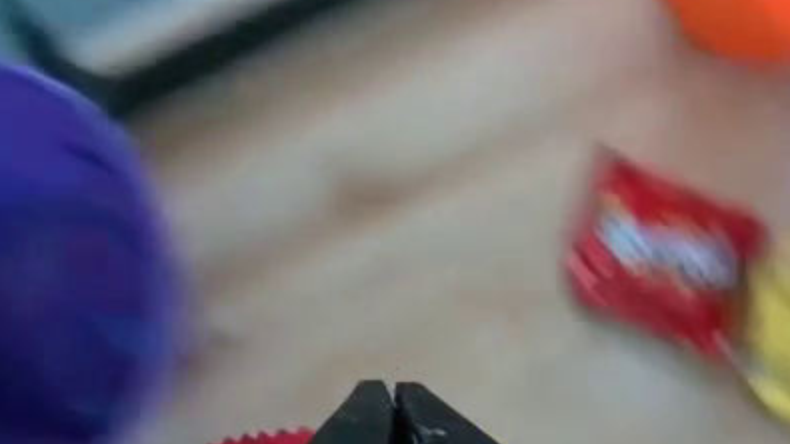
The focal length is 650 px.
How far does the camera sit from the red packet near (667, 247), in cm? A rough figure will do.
29 cm
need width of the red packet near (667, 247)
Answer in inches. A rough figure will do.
3 in
